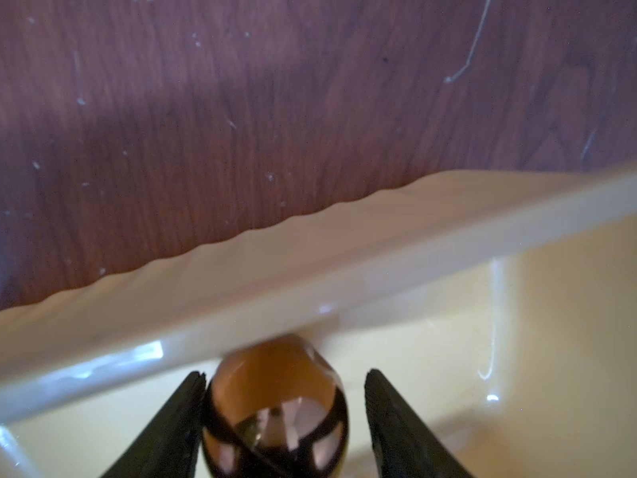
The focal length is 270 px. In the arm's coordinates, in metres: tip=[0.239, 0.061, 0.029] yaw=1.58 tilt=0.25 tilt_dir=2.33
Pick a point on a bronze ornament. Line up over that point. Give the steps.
Bronze ornament: pixel (274, 413)
Going straight down, the gripper lands at: (289, 387)
Offset right in the image ≈ -0.008 m
Offset up in the image ≈ 0.015 m (as if seen from straight overhead; perspective puts the point's pixel below the landing spot)
Image right, in the arm's axes = (cos(yaw), sin(yaw)) = (cos(1.58), sin(1.58)) = (-0.009, 1.000)
Image up, in the arm's axes = (-sin(yaw), cos(yaw)) = (-1.000, -0.009)
Move = offset right × image right + offset up × image up = -0.008 × (-0.009, 1.000) + 0.015 × (-1.000, -0.009) = (-0.015, -0.008) m
Target = tip + move = (0.239, 0.061) + (-0.015, -0.008) = (0.224, 0.053) m
Distance to move = √((-0.015)² + (-0.008)²) = 0.017 m
Lined up to begin with (within 0.02 m)? 0.017 < 0.02, so yes
